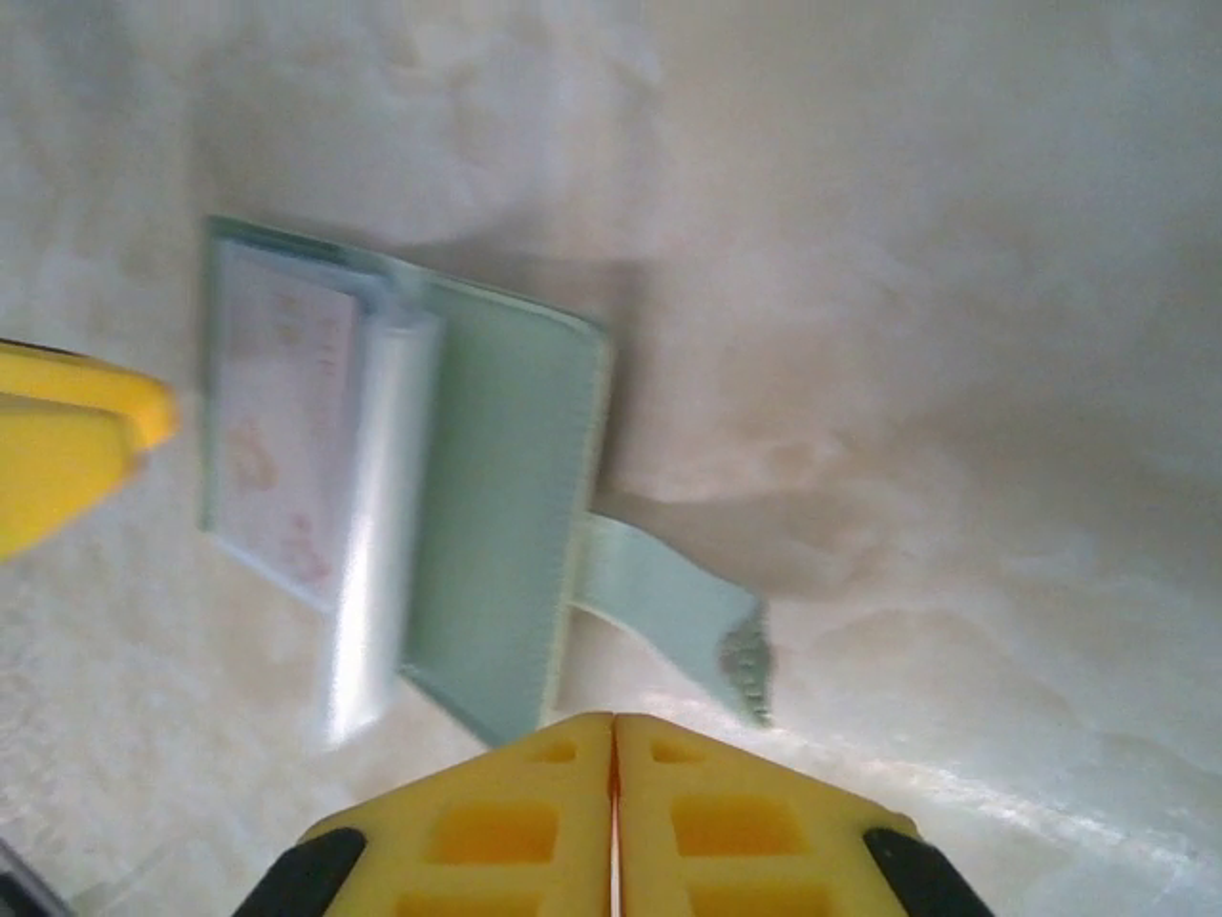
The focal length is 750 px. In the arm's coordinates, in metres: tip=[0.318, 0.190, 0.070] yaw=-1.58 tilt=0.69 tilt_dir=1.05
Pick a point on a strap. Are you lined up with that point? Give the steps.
Strap: pixel (638, 583)
Spot straight below the gripper: (805, 615)
Gap right in the picture ≈ -0.036 m
Gap up in the picture ≈ 0.001 m
Picture right, in the arm's axes = (cos(yaw), sin(yaw)) = (cos(-1.58), sin(-1.58)) = (-0.009, -1.000)
Picture up, in the arm's axes = (-sin(yaw), cos(yaw)) = (1.000, -0.009)
Move = gap right · picture right + gap up · picture up = -0.036 · (-0.009, -1.000) + 0.001 · (1.000, -0.009) = (0.001, 0.036) m
Target = tip + move = (0.318, 0.190) + (0.001, 0.036) = (0.319, 0.226) m
Distance to move = √(0.001² + 0.036²) = 0.036 m
Lined up (within 0.02 m)? 0.036 ≥ 0.02, so no
